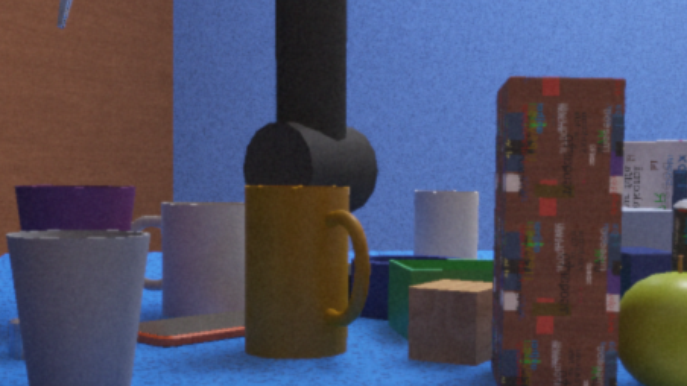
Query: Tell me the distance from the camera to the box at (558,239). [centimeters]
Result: 53.7
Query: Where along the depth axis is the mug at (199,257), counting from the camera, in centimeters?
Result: 85.3
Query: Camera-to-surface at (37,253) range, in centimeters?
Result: 53.4
